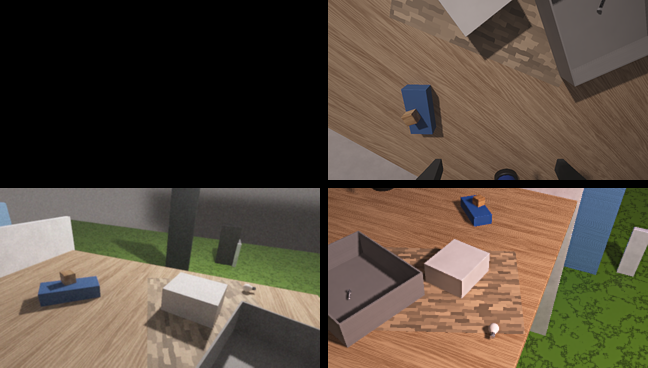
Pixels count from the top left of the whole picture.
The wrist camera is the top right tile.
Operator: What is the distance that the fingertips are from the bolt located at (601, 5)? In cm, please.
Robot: 41.8 centimetres.
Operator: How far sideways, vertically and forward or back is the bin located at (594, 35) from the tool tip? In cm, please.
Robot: 25.7 centimetres right, 8.6 centimetres up and 30.5 centimetres forward.
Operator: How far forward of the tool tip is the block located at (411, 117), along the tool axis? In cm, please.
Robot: 23.0 centimetres.
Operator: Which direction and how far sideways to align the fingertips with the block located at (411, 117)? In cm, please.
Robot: 21.1 centimetres left.
